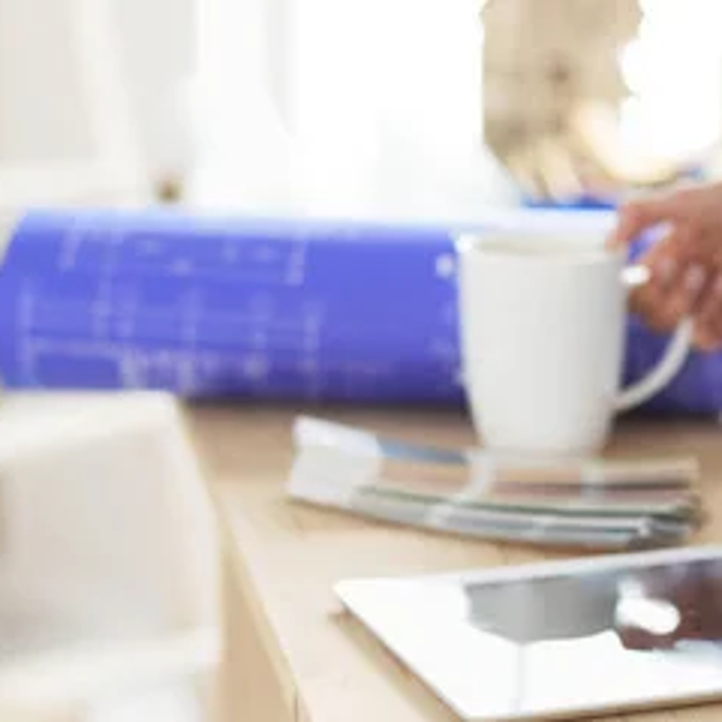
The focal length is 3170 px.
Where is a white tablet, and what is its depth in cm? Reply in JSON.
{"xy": [645, 630], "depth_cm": 127.6}
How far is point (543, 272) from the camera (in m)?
1.494
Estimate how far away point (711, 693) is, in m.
1.216
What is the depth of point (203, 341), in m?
1.590
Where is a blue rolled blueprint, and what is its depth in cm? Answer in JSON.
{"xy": [407, 320], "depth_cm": 158.3}
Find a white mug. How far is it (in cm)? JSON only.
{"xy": [552, 341], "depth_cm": 150.6}
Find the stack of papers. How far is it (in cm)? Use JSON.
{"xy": [494, 491], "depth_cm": 145.6}
